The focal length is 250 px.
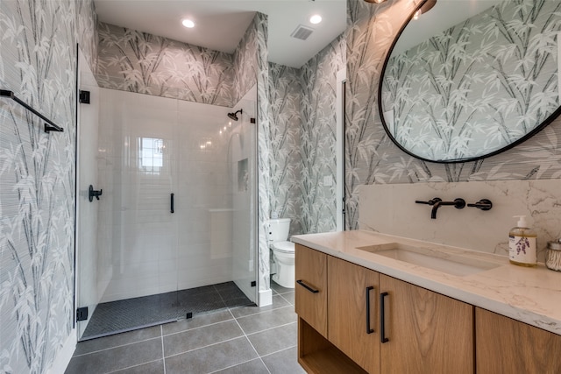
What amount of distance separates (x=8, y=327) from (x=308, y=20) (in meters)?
2.99

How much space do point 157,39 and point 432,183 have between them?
10.3 ft

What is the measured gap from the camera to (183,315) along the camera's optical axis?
219 centimetres

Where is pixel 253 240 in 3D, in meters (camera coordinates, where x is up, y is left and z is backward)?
(-0.52, 0.26, -2.46)

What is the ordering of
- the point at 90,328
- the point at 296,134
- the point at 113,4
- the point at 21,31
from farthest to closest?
1. the point at 296,134
2. the point at 113,4
3. the point at 90,328
4. the point at 21,31

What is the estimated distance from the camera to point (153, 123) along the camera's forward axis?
8.71 ft

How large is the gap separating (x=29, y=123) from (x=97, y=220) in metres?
1.45

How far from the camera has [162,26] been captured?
8.73ft

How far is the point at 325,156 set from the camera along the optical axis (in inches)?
116

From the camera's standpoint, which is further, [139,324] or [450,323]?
[139,324]

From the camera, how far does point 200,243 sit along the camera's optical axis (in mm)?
2879

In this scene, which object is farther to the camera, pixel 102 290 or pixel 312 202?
pixel 312 202

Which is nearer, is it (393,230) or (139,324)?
(393,230)

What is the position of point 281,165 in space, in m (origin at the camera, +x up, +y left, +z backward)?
(0.29, -0.02, -3.30)

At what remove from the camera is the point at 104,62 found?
2.64 meters

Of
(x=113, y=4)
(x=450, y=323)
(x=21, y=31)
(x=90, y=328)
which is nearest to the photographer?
(x=450, y=323)

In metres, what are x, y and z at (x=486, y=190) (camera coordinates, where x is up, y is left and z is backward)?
(-0.01, -0.77, -0.94)

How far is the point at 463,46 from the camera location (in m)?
1.04

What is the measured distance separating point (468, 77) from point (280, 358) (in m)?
1.83

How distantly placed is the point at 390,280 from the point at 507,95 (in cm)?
78

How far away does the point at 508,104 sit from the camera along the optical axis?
0.90m

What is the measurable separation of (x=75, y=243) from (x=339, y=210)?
2.27 metres

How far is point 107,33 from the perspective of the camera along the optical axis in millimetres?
2641
